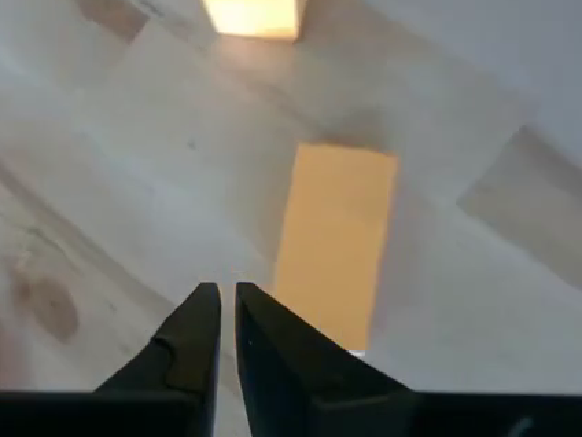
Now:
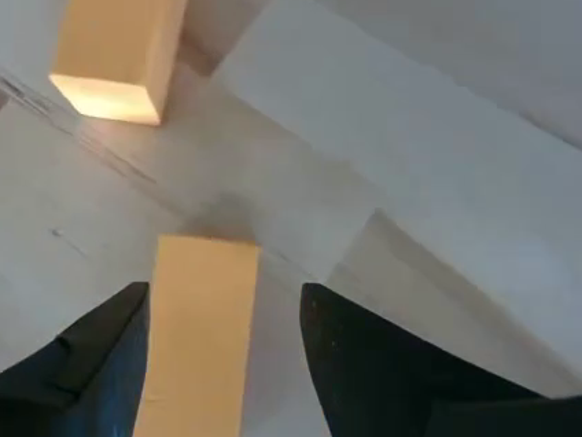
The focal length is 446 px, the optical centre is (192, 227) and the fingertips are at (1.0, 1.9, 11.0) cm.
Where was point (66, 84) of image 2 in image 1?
out of view
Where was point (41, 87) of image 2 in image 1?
[181, 6]
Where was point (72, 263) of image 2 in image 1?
[207, 173]
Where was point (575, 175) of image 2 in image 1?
out of view
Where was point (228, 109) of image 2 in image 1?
[368, 23]
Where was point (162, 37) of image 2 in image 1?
out of view
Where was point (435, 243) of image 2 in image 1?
out of view
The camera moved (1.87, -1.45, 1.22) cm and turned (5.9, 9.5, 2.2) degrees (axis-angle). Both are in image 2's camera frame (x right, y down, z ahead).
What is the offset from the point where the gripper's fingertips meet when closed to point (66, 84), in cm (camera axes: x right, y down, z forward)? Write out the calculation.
Match in image 1: out of view, so can't triangulate
Depth: about 13.3 cm
Right of the camera = (x - centre x) * depth / focal length = (66 - 192) * 13.3 / 446 = -3.8 cm
Down from the camera = (y - centre y) * depth / focal length = (84 - 227) * 13.3 / 446 = -4.3 cm
From the fingertips = (right, down, depth) - fingertips = (-3.8, -4.3, 13.3) - (1.0, 1.9, 11.0) = (-4.8, -6.2, 2.3) cm
If I closed now, would that point be between the fingertips? no
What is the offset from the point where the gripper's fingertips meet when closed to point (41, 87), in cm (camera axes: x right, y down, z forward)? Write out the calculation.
Match in image 1: (181, 6)
Lens distortion: small
Without the rotation = (181, 6) rotated by (-5.9, -9.5, -2.2) degrees = (101, 59)
Disparity in x = 101 - 41 = 60 px
Pixels from centre = 101 - 192 = -91 px
Depth = (focal length * move right - pixels from centre * move ahead) / disparity = (446 * 1.87 - (-91) * 1.22) / 60 = (834.02 - (-111.02)) / 60 = 945.04 / 60 = 15.8 cm
Right of the camera = (x - centre x) * depth / focal length = (41 - 192) * 15.8 / 446 = -5.3 cm
Down from the camera = (y - centre y) * depth / focal length = (87 - 227) * 15.8 / 446 = -5.0 cm
From the fingertips = (right, down, depth) - fingertips = (-5.3, -5.0, 15.8) - (1.0, 1.9, 11.0) = (-6.3, -6.9, 4.8) cm
If I closed now, would that point be between the fingertips? no
